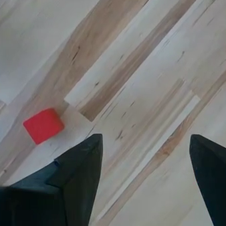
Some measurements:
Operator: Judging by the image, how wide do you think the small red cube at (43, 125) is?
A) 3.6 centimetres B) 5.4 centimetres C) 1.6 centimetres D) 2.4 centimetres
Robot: A
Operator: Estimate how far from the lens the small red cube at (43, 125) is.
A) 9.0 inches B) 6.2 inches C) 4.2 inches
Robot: A
